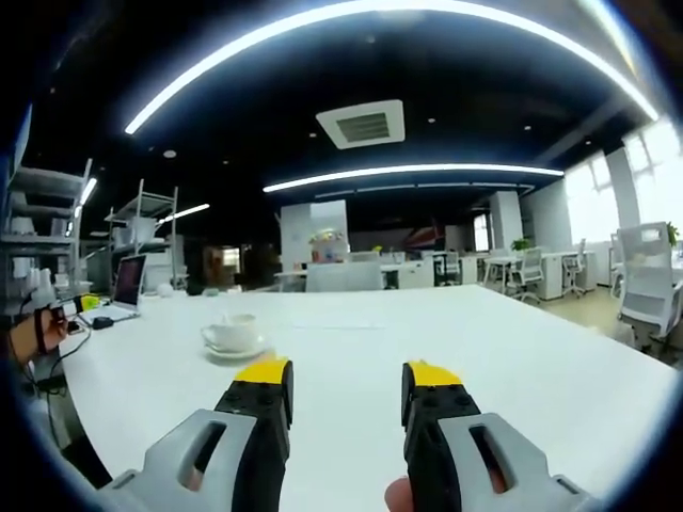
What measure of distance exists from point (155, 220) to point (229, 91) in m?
1.98

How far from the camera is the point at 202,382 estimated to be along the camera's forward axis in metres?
0.26

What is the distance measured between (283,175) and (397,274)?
2.72m

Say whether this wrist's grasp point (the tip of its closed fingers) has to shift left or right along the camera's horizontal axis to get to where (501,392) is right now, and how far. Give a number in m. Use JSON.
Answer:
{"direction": "right", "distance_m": 0.181}

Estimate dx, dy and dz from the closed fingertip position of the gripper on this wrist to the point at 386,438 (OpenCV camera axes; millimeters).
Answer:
(28, 123, 38)

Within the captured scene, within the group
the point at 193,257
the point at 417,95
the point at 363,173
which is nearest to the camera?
the point at 417,95

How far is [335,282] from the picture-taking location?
1.32 metres

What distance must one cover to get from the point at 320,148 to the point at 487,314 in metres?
3.22

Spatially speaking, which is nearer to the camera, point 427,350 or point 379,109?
point 427,350

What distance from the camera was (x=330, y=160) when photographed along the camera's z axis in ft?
11.49

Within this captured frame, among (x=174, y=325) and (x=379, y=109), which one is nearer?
(x=174, y=325)

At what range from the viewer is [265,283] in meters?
5.07

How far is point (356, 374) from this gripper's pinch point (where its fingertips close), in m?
0.22

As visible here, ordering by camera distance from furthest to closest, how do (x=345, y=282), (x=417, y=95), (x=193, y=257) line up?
(x=193, y=257) → (x=417, y=95) → (x=345, y=282)

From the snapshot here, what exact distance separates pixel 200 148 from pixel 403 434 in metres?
3.62

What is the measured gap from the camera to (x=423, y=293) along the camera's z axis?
0.94 m

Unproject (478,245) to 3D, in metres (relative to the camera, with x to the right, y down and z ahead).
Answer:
(3.304, -0.297, 4.985)

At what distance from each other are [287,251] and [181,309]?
4.58m

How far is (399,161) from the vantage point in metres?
3.61

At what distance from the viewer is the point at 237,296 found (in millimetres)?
1155

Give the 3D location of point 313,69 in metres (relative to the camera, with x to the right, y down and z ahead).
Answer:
(-0.310, -1.726, 1.520)

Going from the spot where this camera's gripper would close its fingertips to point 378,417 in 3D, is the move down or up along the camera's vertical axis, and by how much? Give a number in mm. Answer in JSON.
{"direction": "down", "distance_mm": 123}

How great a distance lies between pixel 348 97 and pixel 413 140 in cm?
132.2

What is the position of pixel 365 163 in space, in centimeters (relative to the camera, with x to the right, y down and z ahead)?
(32.2, -163.8, 368.8)

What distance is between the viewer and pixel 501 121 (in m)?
2.08

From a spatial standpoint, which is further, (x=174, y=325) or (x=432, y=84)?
(x=432, y=84)

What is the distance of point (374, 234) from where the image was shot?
5.12 meters
